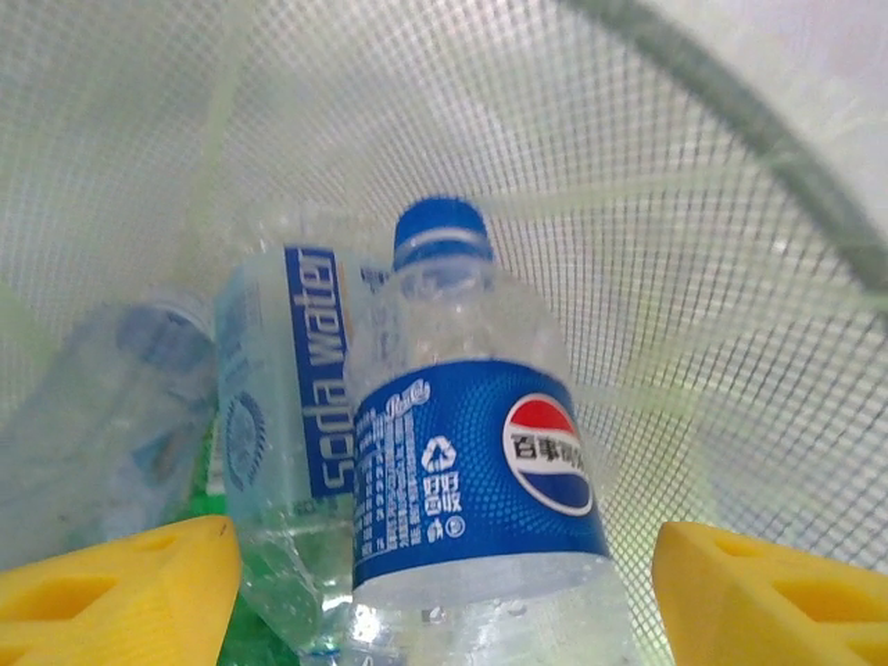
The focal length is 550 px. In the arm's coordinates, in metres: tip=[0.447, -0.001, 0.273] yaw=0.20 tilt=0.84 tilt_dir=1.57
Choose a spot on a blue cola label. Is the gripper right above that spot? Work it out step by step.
Blue cola label: at (472, 459)
Spot straight below the gripper: (447, 548)
Offset right in the picture ≈ 0.004 m
Offset up in the picture ≈ 0.015 m
Picture right, in the arm's axes = (cos(yaw), sin(yaw)) = (cos(0.20), sin(0.20)) = (0.980, 0.199)
Picture up, in the arm's axes = (-sin(yaw), cos(yaw)) = (-0.199, 0.980)
Move = offset right · picture right + offset up · picture up = 0.004 · (0.980, 0.199) + 0.015 · (-0.199, 0.980) = (0.001, 0.015) m
Target = tip + move = (0.447, -0.001) + (0.001, 0.015) = (0.448, 0.014) m
Length of the move = √(0.001² + 0.015²) = 0.015 m
Lined up (within 0.02 m)? 0.015 < 0.02, so yes
